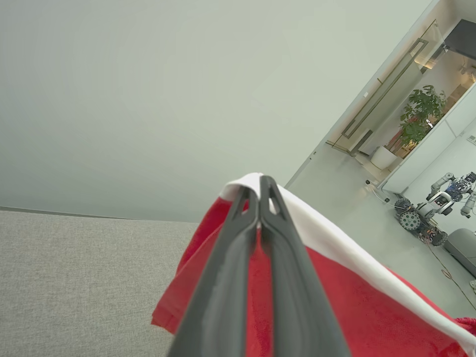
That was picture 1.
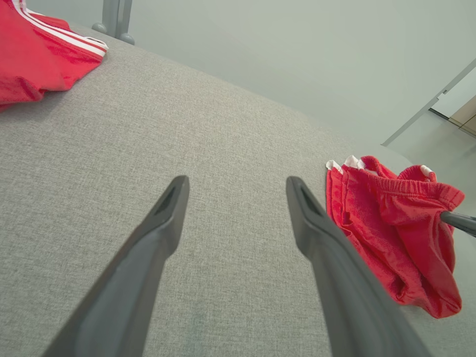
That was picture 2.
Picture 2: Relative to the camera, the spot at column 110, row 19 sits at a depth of 0.588 meters.
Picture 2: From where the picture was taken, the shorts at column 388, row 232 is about 0.277 meters away.
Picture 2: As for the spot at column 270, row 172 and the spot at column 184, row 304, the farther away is the spot at column 270, row 172.
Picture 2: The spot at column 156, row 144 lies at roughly 0.240 meters from the camera.
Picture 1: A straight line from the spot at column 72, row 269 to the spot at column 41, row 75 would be 0.365 meters long.
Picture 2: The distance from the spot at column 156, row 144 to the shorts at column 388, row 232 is 0.271 meters.
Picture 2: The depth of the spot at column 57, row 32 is 0.248 meters.
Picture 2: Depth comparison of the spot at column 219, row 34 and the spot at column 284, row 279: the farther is the spot at column 219, row 34.
